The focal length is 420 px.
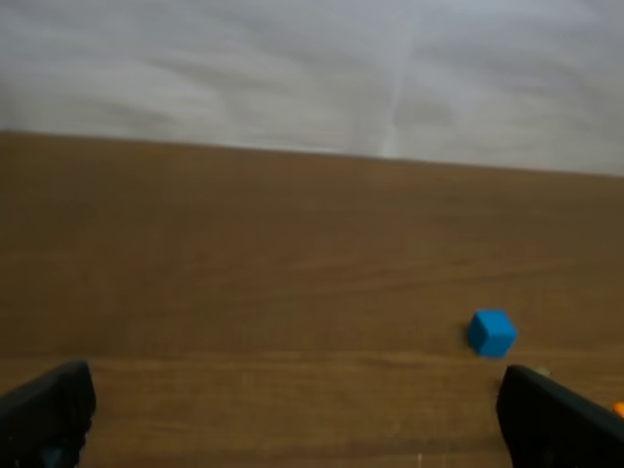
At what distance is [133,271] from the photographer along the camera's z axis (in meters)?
0.370

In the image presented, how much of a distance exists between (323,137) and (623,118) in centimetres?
50.4

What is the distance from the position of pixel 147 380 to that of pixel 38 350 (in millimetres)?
82

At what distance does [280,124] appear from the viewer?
0.621 m

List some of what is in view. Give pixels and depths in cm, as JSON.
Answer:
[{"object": "blue cube", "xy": [492, 333], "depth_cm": 34.6}, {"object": "brown wood-grain worktop", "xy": [209, 260], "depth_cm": 40.1}, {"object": "pale backdrop", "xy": [273, 65], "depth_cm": 57.1}]

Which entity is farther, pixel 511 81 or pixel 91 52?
pixel 511 81

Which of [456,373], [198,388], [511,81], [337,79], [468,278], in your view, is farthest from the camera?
[511,81]

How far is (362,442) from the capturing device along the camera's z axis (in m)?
0.274

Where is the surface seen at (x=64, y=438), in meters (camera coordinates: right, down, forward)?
(-0.052, 0.043, 0.086)

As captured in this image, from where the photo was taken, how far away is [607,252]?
545 millimetres

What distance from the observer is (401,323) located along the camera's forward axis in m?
0.376

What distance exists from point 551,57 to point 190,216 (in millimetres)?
567

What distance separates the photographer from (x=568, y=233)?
22.52 inches

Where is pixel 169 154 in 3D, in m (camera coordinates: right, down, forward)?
(-0.197, -0.111, 0.573)

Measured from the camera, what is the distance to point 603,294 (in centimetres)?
46.5

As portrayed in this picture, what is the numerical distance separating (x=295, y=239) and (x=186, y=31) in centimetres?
30.9

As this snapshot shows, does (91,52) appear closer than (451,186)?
Yes

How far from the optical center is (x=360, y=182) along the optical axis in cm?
59.5
